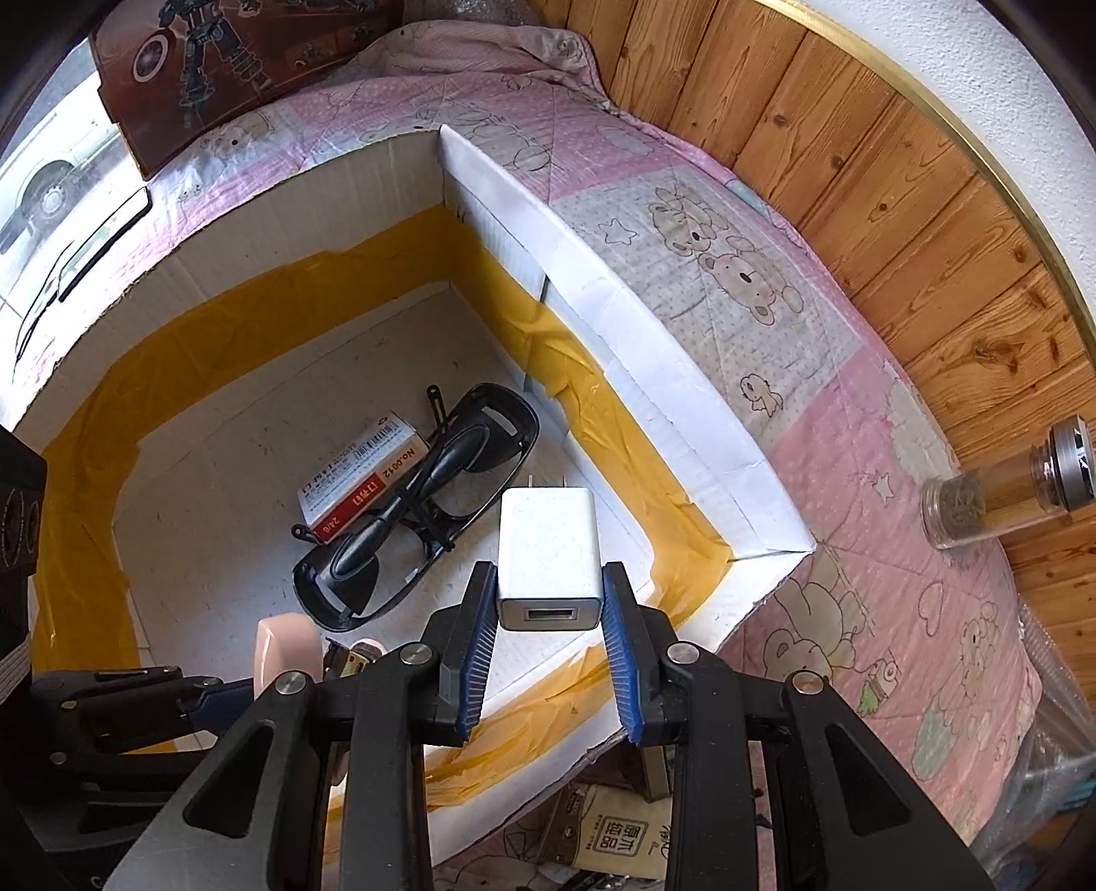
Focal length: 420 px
* **measured depth of the white USB charger:** 12 cm
* **the white USB charger width estimate:** 3 cm
* **the white box distance from lens:** 13 cm
